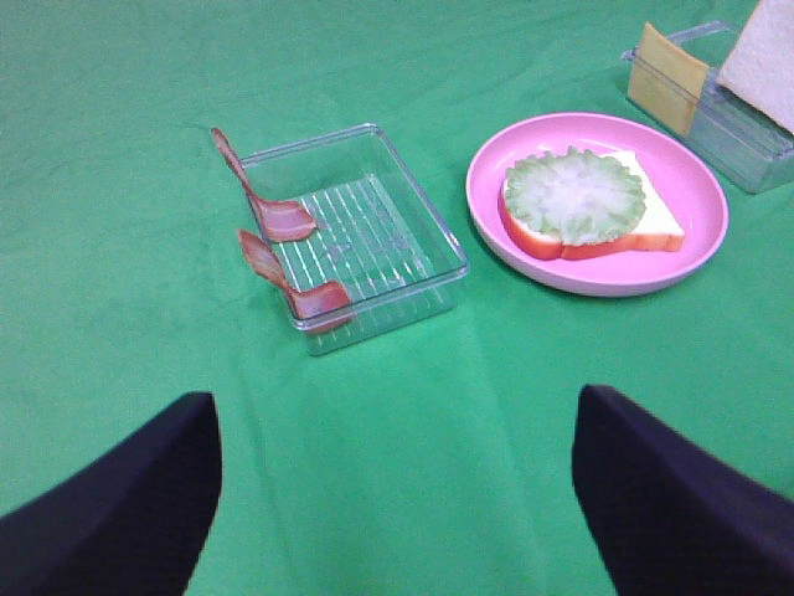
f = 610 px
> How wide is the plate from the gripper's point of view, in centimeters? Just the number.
20.7
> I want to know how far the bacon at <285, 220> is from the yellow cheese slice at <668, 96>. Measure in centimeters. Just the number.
38.6
